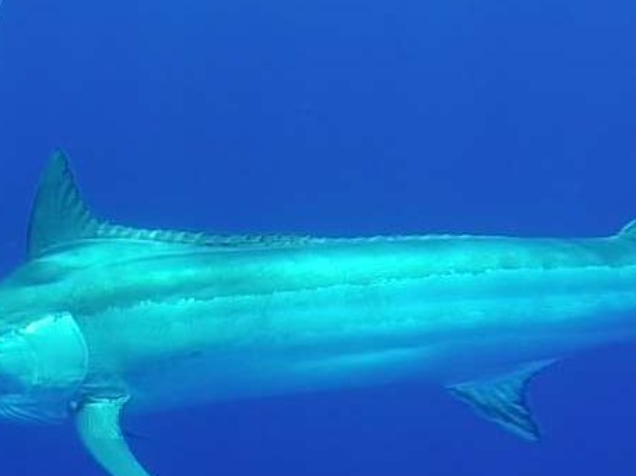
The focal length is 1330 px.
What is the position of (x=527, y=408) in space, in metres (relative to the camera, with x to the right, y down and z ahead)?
(0.71, 0.58, 4.49)

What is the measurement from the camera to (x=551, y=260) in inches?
164

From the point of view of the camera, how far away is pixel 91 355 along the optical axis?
3.86 meters

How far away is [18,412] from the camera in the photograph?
393cm

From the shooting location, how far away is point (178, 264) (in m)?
3.93

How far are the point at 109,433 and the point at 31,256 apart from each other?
65 centimetres

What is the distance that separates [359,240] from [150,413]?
0.84m

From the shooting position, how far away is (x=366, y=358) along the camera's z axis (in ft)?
13.4

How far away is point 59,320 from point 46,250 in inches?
13.5

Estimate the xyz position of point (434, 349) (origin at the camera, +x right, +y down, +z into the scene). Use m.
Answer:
(0.36, 0.35, 4.15)

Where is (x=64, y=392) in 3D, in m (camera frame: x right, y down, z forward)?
(-0.73, 0.45, 3.87)

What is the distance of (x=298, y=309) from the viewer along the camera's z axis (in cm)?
392

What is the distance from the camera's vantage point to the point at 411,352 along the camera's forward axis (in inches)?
163

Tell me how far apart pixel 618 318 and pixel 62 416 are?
179 centimetres

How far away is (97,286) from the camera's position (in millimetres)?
3902

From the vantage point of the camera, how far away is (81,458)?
6359 millimetres

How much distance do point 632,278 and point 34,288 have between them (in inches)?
74.0

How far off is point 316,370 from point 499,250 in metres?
0.68
